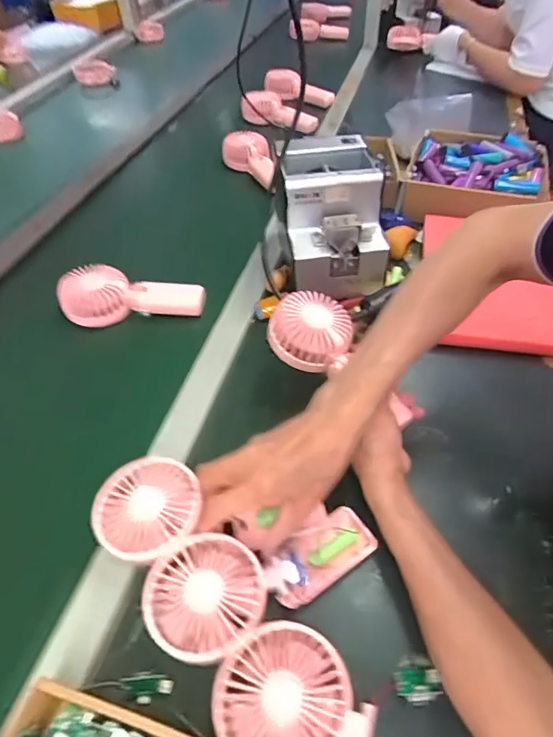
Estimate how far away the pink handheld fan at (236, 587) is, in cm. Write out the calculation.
Edge pixels: (149, 637), (349, 508)
Physical span ≈ 19.5 cm
Span in the image = sqrt((349 - 149)^2 + (637 - 508)^2) = 238 px
Focal length ≈ 470 px
Depth = focal length * physical span / span in the image = 470 * 19.5 / 238 = 38.5 cm
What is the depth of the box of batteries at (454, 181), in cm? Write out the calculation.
Edge pixels: (400, 185), (546, 174)
Physical span ≈ 25.1 cm
Span in the image = sqrt((546 - 400)^2 + (185 - 174)^2) = 146 px
Depth = focal length * physical span / span in the image = 470 * 25.1 / 146 = 80.8 cm
